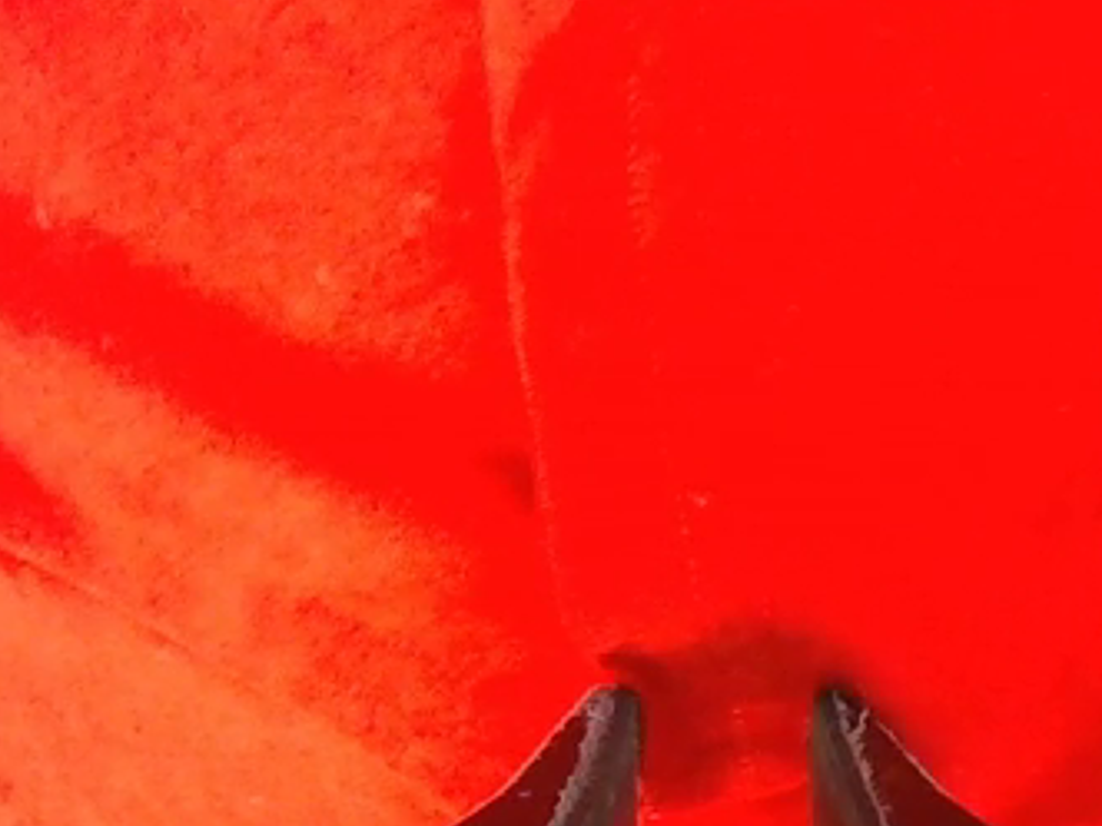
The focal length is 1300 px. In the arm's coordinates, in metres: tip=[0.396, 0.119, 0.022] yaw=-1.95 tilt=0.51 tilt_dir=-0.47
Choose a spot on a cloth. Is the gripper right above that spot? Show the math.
Cloth: pixel (340, 253)
Going straight down, the gripper lands at: (715, 693)
Offset right in the picture ≈ -0.039 m
Offset up in the picture ≈ 0.052 m
Picture right, in the arm's axes = (cos(yaw), sin(yaw)) = (cos(-1.95), sin(-1.95)) = (-0.370, -0.929)
Picture up, in the arm's axes = (-sin(yaw), cos(yaw)) = (0.929, -0.370)
Move = offset right · picture right + offset up · picture up = -0.039 · (-0.370, -0.929) + 0.052 · (0.929, -0.370) = (0.063, 0.017) m
Goal = tip + move = (0.396, 0.119) + (0.063, 0.017) = (0.459, 0.136) m
Distance to move = √(0.063² + 0.017²) = 0.065 m
Lined up (within 0.02 m)? 0.065 ≥ 0.02, so no
